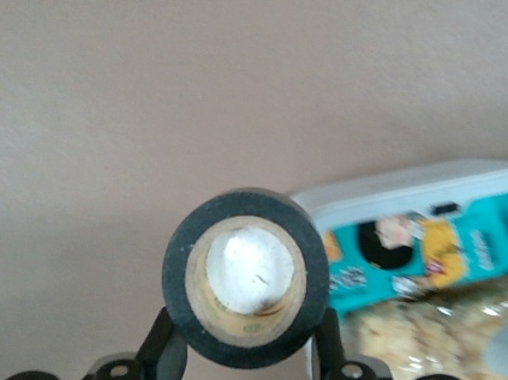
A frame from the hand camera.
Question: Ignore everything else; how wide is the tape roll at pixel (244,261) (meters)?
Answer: My estimate is 0.050 meters.

